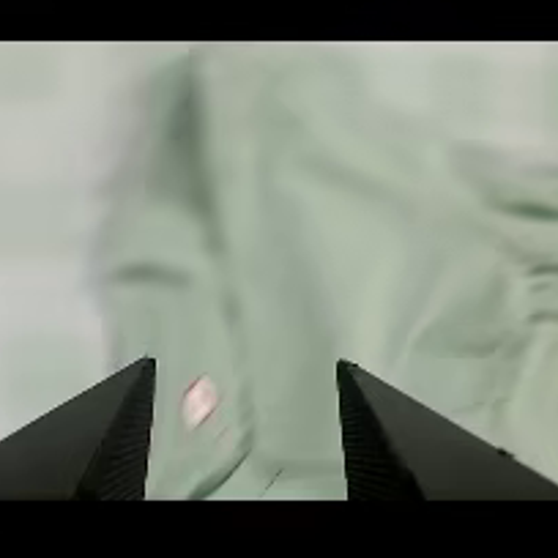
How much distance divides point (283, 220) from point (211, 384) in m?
0.094

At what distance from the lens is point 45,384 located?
1.036 feet

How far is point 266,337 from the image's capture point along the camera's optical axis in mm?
352

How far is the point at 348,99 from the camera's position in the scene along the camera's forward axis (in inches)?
13.77

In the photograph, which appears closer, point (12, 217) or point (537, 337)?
point (12, 217)

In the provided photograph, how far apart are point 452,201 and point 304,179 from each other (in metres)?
0.093

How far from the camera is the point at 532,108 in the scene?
39.2 cm

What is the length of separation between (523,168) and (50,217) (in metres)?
0.271

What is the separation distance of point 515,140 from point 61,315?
10.79 inches

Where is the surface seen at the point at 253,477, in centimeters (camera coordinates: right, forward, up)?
(-1.4, 36.4, -11.0)

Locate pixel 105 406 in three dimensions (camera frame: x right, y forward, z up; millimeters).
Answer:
(-25, 93, -18)

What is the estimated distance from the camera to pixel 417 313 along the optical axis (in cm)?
38.4

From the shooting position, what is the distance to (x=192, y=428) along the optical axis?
346 millimetres

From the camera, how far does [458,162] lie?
379 mm

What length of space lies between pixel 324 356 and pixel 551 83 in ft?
0.691

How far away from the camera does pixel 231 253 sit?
1.111 ft

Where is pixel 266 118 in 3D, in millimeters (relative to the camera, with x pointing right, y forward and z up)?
(-6, 335, 82)

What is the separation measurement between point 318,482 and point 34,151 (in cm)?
23.7

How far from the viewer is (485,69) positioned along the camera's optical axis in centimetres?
37.7
